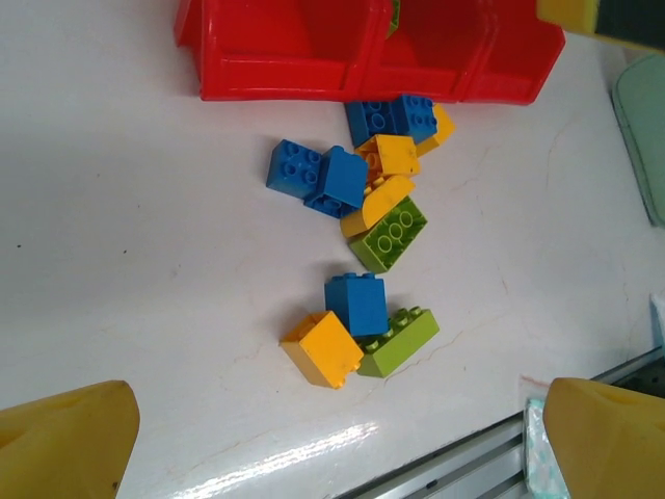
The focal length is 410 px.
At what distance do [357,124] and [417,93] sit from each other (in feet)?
0.21

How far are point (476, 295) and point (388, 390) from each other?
0.13 m

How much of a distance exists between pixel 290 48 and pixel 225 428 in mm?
282

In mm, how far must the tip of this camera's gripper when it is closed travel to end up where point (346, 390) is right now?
214

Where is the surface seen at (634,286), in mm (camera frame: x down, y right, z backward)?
(50, 401, -538)

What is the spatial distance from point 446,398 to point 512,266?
0.521 ft

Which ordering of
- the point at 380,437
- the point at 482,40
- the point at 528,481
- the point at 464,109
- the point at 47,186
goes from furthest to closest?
the point at 464,109 → the point at 528,481 → the point at 482,40 → the point at 380,437 → the point at 47,186

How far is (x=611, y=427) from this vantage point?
0.237 feet

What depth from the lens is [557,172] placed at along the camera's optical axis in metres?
0.49

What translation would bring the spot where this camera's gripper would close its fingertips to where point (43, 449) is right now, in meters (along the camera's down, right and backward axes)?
(-0.002, -0.049, 0.027)

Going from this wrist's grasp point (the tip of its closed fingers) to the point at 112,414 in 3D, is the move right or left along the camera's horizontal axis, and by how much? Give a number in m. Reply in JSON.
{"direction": "left", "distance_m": 0.048}

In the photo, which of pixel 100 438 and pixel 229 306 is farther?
pixel 229 306

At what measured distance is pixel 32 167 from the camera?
0.22 meters

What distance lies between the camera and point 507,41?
1.433 ft

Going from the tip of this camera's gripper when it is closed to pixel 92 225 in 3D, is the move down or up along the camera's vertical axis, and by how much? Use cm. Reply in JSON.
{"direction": "up", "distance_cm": 4.9}

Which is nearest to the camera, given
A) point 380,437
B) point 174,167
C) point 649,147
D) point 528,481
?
point 174,167

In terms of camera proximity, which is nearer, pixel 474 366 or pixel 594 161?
pixel 474 366

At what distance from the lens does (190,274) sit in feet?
0.84

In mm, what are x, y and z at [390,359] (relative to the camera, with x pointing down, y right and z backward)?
(76, 40, -283)

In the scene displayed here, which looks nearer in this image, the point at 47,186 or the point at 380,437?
the point at 47,186

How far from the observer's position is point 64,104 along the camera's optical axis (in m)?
0.24

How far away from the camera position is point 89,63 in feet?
0.82

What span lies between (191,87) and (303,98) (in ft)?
0.26

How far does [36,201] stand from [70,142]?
39mm

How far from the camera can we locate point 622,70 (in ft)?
1.95

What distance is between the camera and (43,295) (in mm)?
216

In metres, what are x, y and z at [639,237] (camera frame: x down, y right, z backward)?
(-0.016, 0.434, -0.572)
